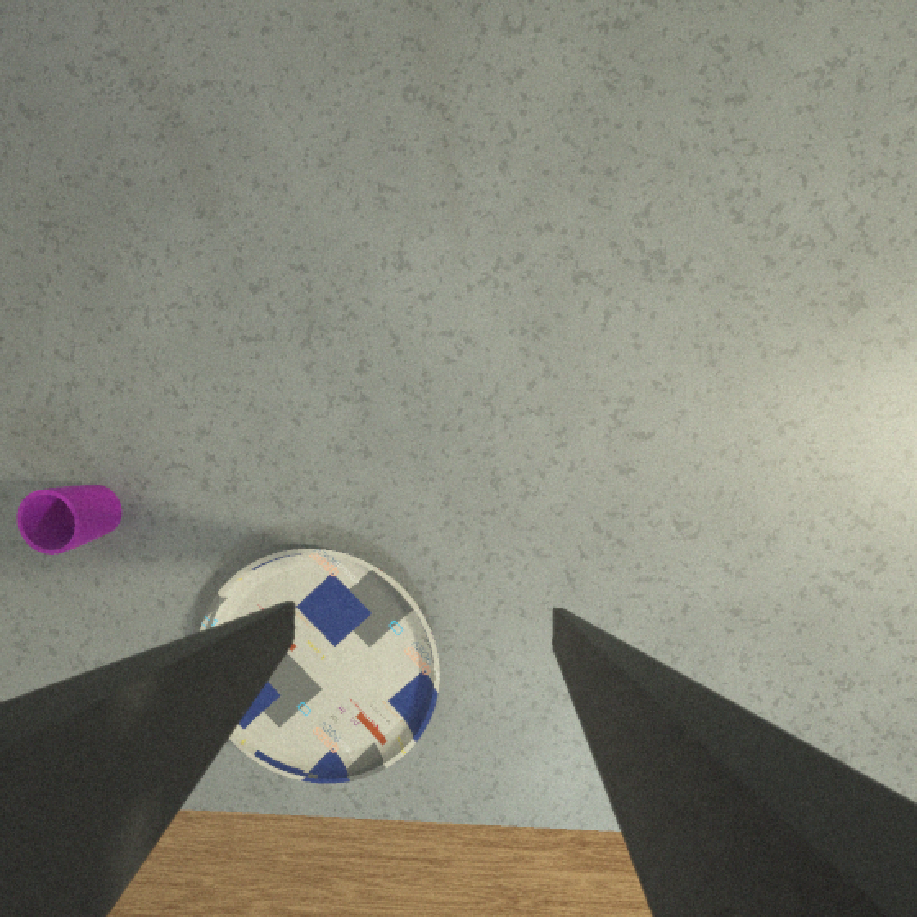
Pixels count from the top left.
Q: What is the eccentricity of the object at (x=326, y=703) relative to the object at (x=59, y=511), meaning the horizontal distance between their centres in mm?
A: 150
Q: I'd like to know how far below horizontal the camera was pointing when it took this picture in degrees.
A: 83
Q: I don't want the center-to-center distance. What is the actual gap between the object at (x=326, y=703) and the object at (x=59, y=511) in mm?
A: 68
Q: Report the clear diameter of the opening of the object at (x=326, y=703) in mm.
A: 128
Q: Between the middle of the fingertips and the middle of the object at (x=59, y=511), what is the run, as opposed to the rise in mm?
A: 197
